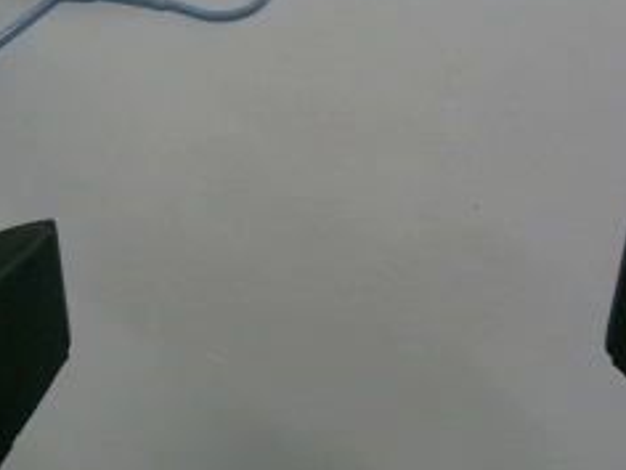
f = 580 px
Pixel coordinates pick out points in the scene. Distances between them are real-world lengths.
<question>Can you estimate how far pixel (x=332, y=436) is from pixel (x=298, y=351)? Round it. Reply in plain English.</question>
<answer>Between pixel (x=298, y=351) and pixel (x=332, y=436), the distance is 3 cm.</answer>
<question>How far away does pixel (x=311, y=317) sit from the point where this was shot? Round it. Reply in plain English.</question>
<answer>Judging by eye, pixel (x=311, y=317) is 20 cm from the camera.</answer>
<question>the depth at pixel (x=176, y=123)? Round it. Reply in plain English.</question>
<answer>The range from the camera to pixel (x=176, y=123) is 24 cm.</answer>
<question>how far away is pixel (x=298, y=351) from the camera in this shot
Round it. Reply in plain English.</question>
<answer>The distance from the camera to pixel (x=298, y=351) is 19 cm.</answer>
